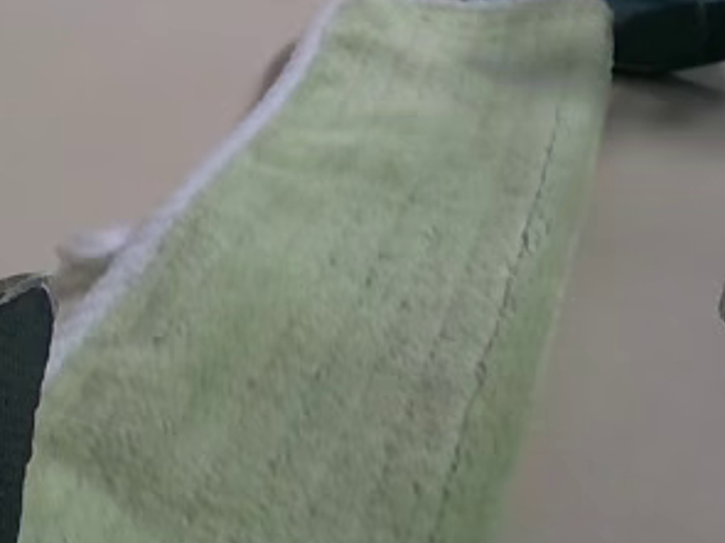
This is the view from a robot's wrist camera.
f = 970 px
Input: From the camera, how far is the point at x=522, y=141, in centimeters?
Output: The point at x=522, y=141 is at a depth of 33.7 cm.
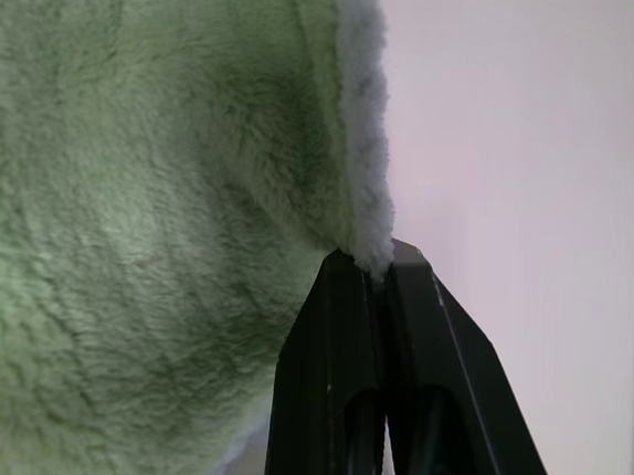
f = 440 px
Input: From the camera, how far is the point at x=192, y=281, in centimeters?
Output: The point at x=192, y=281 is at a depth of 8.9 cm.
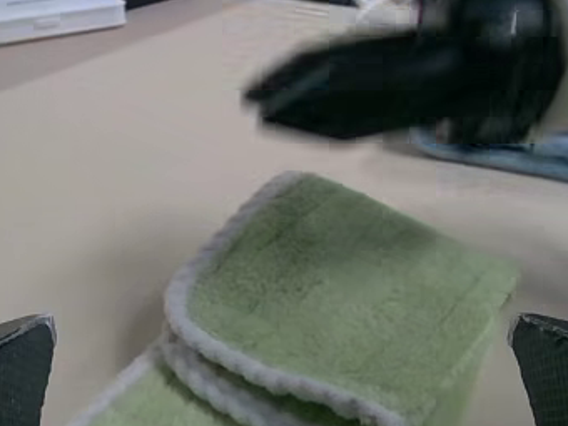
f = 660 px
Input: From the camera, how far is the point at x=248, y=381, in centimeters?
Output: The point at x=248, y=381 is at a depth of 22.6 cm.
